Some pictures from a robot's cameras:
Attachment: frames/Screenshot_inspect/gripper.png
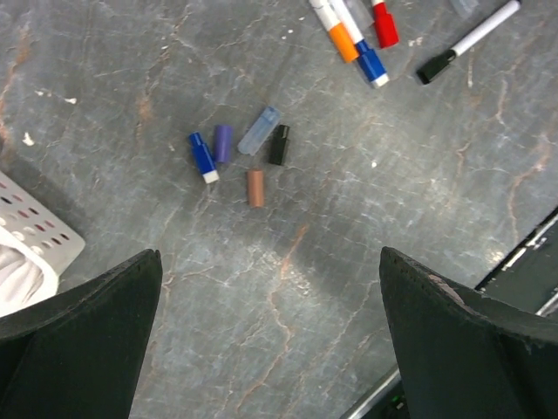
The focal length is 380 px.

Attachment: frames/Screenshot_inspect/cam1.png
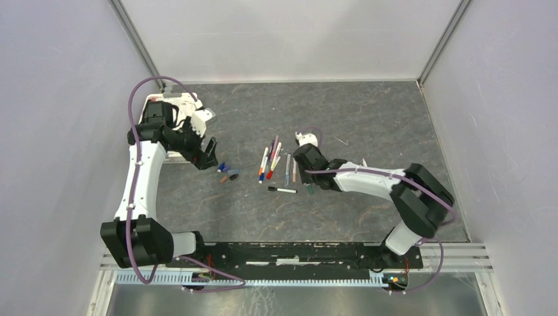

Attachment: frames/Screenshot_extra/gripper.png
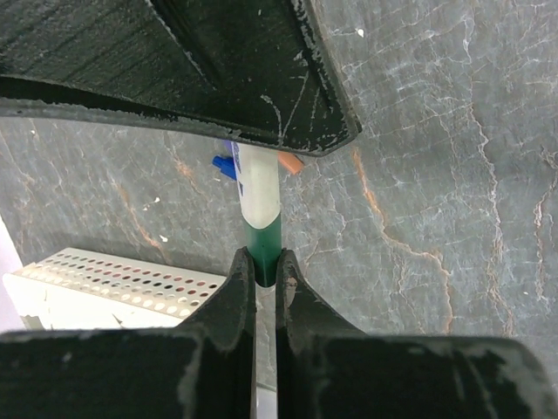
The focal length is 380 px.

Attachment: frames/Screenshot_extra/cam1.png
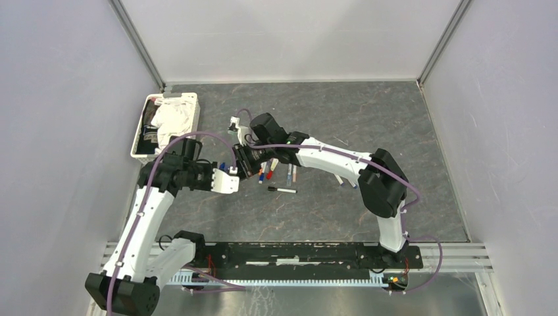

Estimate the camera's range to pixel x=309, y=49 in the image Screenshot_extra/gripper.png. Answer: About 7.8 cm.
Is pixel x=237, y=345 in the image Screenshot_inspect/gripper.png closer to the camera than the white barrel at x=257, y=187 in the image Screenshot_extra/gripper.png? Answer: No.
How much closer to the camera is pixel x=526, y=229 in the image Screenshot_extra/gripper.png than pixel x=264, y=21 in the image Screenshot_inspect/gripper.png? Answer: 4.8 cm.
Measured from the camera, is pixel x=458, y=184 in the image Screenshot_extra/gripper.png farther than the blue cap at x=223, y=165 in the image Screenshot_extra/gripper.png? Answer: No.
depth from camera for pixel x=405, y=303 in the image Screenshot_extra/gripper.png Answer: About 32.1 cm.
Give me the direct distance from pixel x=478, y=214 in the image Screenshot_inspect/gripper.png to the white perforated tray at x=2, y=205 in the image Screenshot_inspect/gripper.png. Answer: About 39.1 cm.
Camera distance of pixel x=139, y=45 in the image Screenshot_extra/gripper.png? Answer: About 7.0 cm.
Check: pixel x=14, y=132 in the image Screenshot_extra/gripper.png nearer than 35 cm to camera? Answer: No.
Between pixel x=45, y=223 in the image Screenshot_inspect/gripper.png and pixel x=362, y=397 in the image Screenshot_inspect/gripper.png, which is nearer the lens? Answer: Pixel x=45, y=223 in the image Screenshot_inspect/gripper.png.
